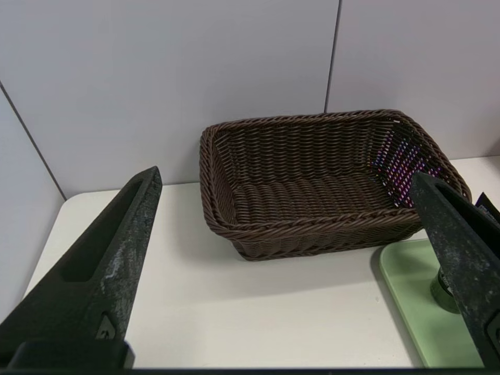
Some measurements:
What would a ruler say the dark brown basket at (x=307, y=175) is, lengthwise?
a. 1.41 metres
b. 0.29 metres
c. 0.65 metres
b.
What depth does the camera see the dark brown basket at (x=307, y=175) at?
a. 0.52 metres
b. 0.29 metres
a.
the dark brown basket at (x=307, y=175) how wide
a. 0.13 metres
b. 0.28 metres
c. 0.19 metres
d. 0.09 metres
c.
